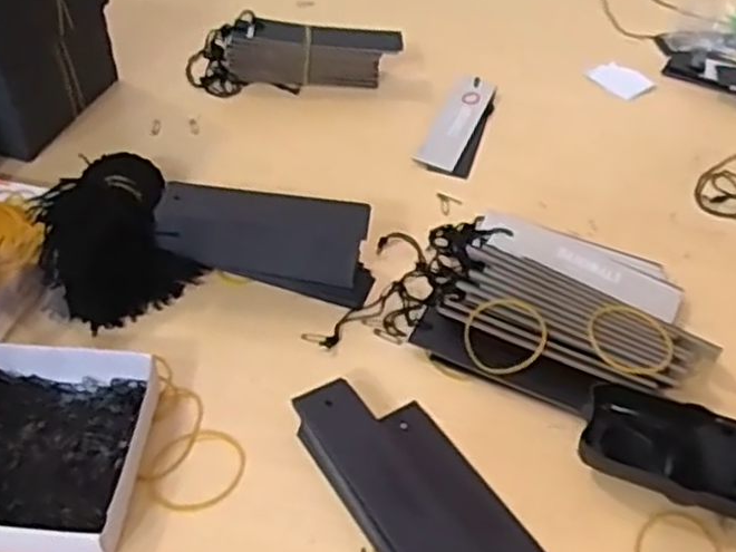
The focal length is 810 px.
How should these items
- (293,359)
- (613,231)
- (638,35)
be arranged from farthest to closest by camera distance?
(638,35) > (613,231) > (293,359)

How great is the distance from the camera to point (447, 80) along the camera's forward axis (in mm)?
701

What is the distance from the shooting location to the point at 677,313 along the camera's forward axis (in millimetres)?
516

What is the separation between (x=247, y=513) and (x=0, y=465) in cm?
12.9

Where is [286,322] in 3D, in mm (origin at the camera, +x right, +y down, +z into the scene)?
(-51, 28, 501)

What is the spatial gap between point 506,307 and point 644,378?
85 millimetres

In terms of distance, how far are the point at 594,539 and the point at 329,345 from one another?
18.1 cm

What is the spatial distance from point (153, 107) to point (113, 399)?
290 millimetres

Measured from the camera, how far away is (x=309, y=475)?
1.400 feet

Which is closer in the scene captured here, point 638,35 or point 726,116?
point 726,116

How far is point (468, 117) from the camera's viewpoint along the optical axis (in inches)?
25.64

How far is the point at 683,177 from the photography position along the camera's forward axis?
0.621 meters

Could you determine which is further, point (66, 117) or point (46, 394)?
point (66, 117)

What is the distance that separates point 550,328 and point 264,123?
0.305 metres

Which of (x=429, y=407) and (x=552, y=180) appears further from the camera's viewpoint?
(x=552, y=180)

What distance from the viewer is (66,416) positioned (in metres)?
0.439

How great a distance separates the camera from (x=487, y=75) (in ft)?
2.322

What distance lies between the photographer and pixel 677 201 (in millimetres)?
603

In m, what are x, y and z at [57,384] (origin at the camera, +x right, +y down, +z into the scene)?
(-0.172, 0.060, 0.449)

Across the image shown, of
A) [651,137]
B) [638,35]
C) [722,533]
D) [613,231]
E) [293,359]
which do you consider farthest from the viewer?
[638,35]

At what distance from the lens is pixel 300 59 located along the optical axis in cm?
66.4

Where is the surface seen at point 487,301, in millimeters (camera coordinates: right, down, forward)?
(72, 15, 483)

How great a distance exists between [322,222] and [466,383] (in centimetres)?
13.0
